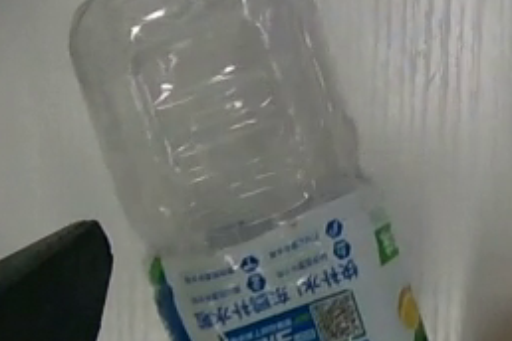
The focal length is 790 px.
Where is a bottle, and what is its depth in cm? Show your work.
Pixel: (286, 306)
Edges: (167, 329), (397, 248)
Size in the image = √((397 − 167)² + (329 − 248)²) = 244 px
True size ≈ 6.1 cm
Depth = focal length × true size / size in the image = 790 × 6.1 / 244 = 19.8 cm
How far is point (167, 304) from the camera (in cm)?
19.8
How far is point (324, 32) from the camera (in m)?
0.253
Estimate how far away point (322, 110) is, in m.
0.254
